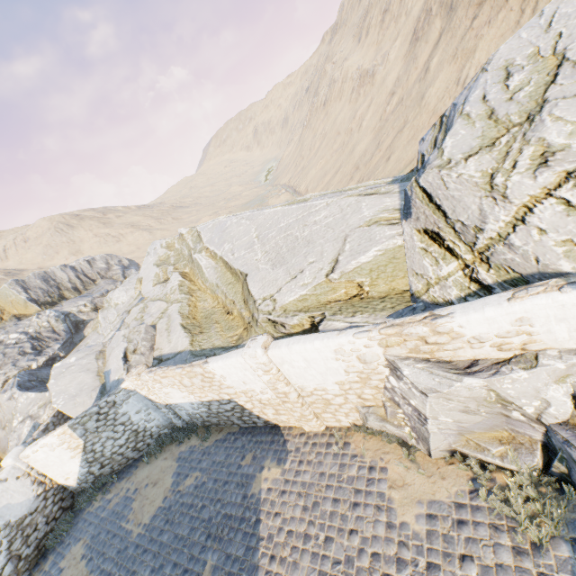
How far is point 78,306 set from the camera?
85.8 feet

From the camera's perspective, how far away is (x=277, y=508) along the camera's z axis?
7.00 metres

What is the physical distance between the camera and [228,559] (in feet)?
22.0

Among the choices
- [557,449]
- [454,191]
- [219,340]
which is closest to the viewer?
[557,449]

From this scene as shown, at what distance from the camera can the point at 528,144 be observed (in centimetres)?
505

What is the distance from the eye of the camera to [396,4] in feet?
182

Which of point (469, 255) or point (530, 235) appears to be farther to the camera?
point (469, 255)

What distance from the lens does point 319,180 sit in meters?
49.9

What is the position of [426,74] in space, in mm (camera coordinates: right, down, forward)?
(17029, -26348, 35500)

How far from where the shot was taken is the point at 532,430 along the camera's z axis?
15.8ft

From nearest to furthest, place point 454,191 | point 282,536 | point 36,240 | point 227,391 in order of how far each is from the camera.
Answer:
1. point 454,191
2. point 282,536
3. point 227,391
4. point 36,240

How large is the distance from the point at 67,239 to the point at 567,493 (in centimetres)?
8428

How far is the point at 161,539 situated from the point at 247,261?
367 inches

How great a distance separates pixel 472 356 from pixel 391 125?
41.4 metres

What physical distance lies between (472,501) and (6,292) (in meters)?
36.1

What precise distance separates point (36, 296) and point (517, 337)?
1392 inches

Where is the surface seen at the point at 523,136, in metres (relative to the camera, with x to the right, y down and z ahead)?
(4.34, -2.80, 5.31)

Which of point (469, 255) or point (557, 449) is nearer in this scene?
point (557, 449)

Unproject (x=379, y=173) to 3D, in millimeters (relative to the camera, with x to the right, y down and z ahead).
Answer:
(10497, -13186, 33094)

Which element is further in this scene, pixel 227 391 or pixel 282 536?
pixel 227 391

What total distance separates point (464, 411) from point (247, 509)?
5953 mm

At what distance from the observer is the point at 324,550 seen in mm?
5789

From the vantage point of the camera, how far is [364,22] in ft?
226
